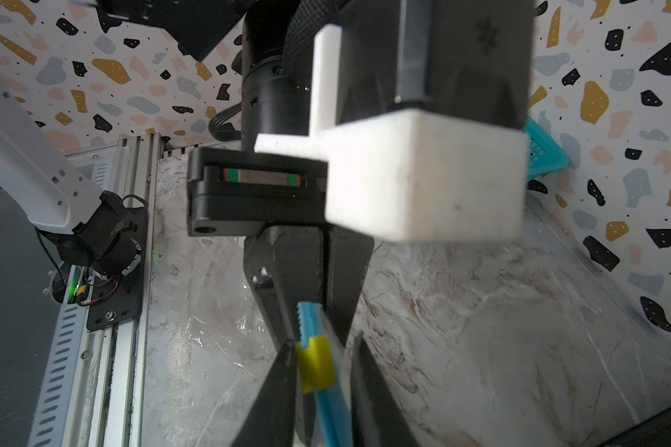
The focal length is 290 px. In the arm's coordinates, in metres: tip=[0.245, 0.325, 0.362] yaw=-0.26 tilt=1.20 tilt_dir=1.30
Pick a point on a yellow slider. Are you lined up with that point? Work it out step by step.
Yellow slider: pixel (316, 362)
Spot straight below the gripper: (318, 435)
Gap right in the image ≈ -0.003 m
Gap up in the image ≈ -0.004 m
Image right, in the arm's axes = (cos(yaw), sin(yaw)) = (cos(-0.26), sin(-0.26)) = (0.966, -0.257)
Image up, in the arm's axes = (-sin(yaw), cos(yaw)) = (0.257, 0.966)
Move = gap right × image right + gap up × image up = -0.003 × (0.966, -0.257) + (-0.004) × (0.257, 0.966) = (-0.004, -0.003) m
Target = tip + move = (0.245, 0.325) + (-0.004, -0.003) = (0.241, 0.322) m
Distance to move = √((-0.004)² + (-0.003)²) = 0.005 m
Lined up (within 0.02 m)? 0.005 < 0.02, so yes
